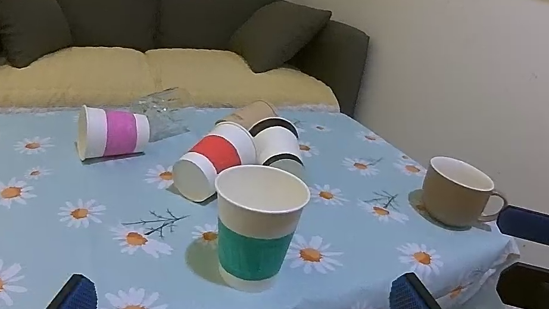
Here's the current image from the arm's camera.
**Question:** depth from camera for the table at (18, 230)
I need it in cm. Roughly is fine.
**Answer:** 32 centimetres

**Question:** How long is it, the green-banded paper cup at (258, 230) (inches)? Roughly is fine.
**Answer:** 4 inches

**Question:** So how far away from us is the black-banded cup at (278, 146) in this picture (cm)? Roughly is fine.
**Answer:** 45 centimetres

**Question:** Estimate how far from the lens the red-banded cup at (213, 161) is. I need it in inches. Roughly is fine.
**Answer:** 16 inches

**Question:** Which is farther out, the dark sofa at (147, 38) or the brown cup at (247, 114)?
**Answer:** the dark sofa

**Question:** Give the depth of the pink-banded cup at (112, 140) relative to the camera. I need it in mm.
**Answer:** 459 millimetres

